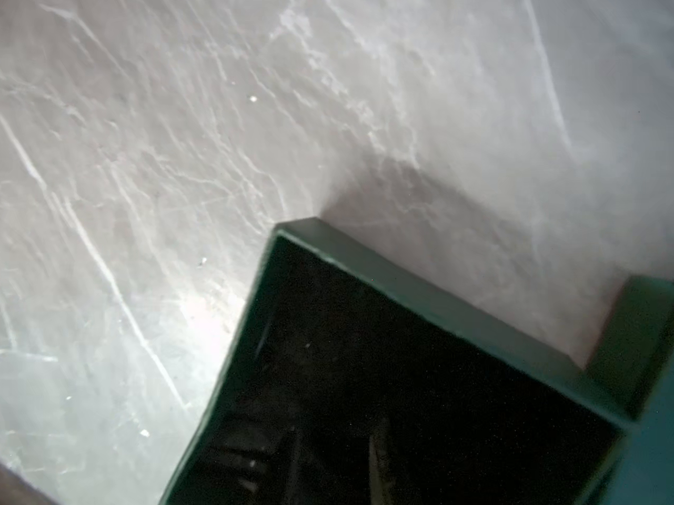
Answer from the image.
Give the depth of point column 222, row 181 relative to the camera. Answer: Around 11.6 centimeters.
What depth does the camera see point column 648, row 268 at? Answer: Around 9.3 centimeters.
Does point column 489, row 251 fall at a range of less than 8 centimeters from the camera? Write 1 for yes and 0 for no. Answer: 0
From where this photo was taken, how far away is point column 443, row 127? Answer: Around 9.9 centimeters.
